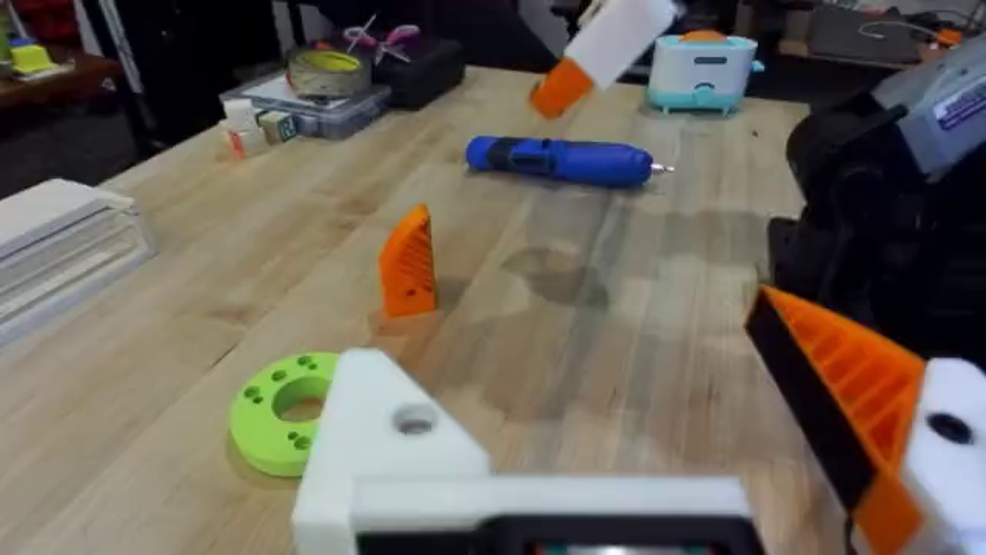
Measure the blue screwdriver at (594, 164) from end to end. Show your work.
Real size ≈ 24.1 cm
Edge pixels: (466, 154), (671, 170)
Apparent size = √((671 - 466)² + (170 - 154)²) = 206 px
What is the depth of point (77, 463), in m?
0.335
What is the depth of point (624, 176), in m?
0.598
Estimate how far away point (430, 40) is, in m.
0.867
